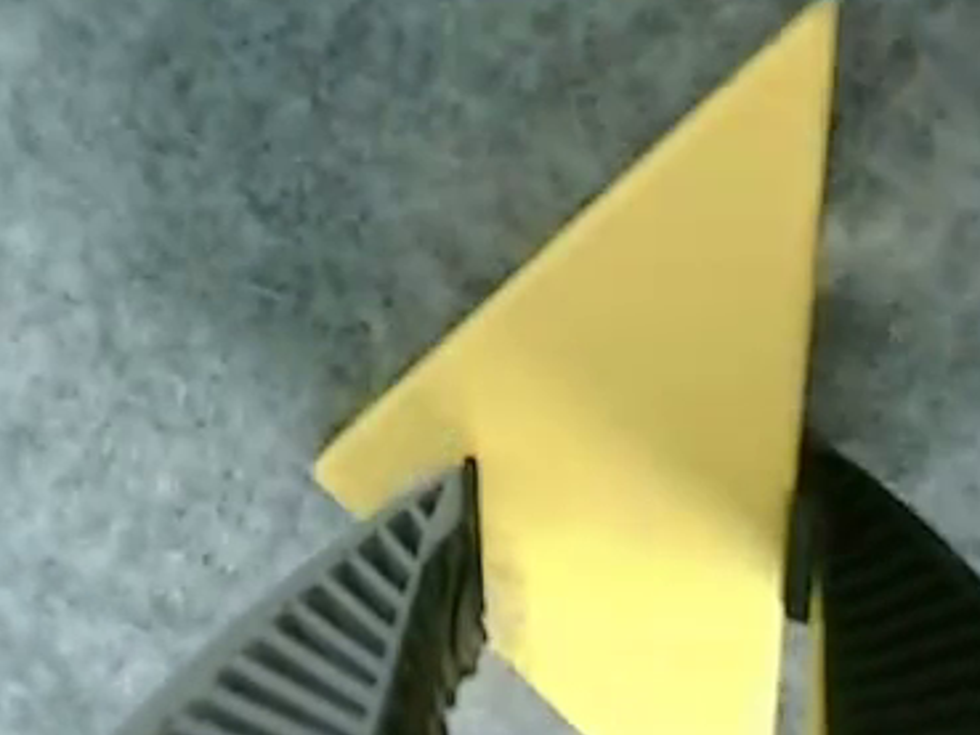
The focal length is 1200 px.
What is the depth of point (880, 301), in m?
0.120
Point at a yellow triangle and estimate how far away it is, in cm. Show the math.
Location: (620, 394)
Opposite edges: (370, 408), (799, 445)
Apparent size = sqrt((799 - 370)^2 + (445 - 408)^2) = 431 px
Actual size ≈ 4.5 cm
Depth = focal length * actual size / apparent size = 1200 * 4.5 / 431 = 12.5 cm
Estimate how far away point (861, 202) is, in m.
0.116
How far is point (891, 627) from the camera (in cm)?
9.9
